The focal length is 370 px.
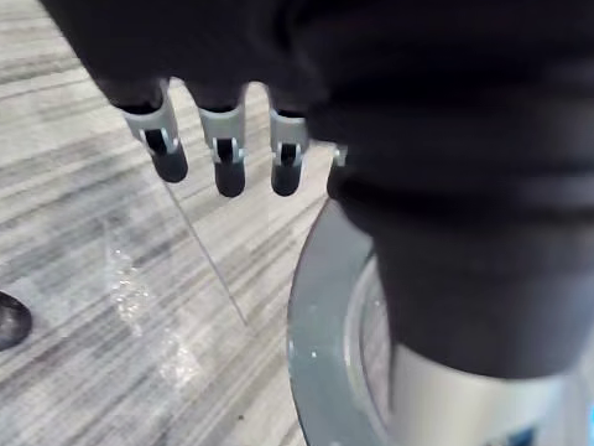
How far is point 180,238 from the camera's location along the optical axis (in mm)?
571

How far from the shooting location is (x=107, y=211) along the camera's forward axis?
501 mm

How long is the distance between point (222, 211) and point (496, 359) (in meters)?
0.611

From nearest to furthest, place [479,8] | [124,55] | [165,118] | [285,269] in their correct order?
[479,8] < [124,55] < [165,118] < [285,269]

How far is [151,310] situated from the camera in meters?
0.512

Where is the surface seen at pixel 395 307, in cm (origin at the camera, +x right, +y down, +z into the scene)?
(1.6, 1.4, 6.2)

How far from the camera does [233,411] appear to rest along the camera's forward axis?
0.567 meters

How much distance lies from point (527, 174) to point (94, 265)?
520 millimetres

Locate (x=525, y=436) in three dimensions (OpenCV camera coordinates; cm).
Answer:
(3.7, 3.5, 6.0)

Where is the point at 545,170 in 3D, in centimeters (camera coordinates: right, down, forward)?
(2.9, -0.6, 4.5)

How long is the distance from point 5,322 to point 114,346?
13.0cm

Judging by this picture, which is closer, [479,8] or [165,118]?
[479,8]

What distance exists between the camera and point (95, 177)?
0.501m

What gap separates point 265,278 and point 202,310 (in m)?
0.146

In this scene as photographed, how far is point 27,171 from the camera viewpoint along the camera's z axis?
0.444 meters

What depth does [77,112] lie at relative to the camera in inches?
19.79

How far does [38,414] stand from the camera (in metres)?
0.393

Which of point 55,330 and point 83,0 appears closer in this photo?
point 83,0

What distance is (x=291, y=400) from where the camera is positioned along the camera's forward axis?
65.7 cm

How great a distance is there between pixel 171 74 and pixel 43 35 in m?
0.573

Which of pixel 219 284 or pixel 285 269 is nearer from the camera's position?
pixel 219 284

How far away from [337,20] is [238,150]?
9.8cm

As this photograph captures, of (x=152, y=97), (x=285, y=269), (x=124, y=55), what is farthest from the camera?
(x=285, y=269)
